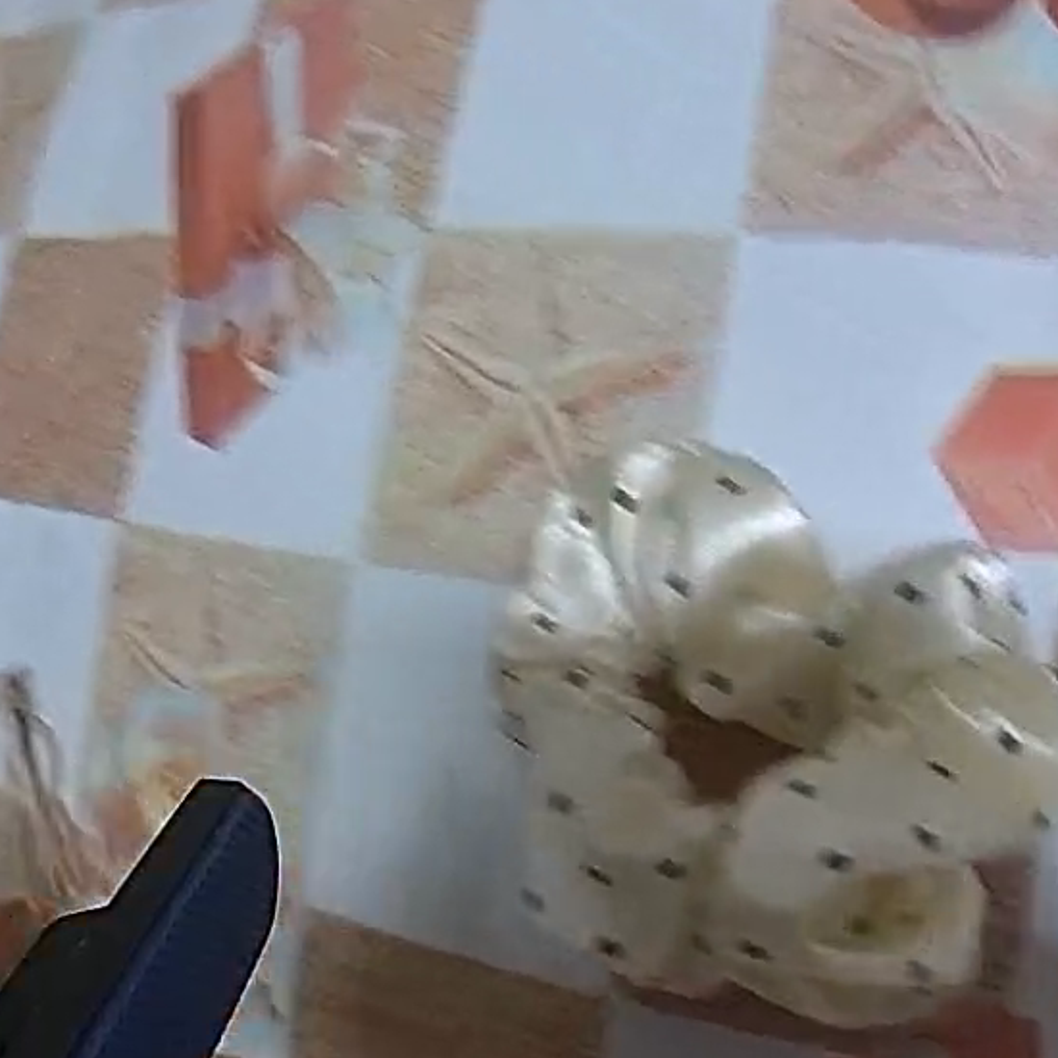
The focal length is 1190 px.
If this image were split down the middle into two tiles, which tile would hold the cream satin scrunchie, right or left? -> Right
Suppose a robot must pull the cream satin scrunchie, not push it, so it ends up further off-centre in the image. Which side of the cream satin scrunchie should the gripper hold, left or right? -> Right
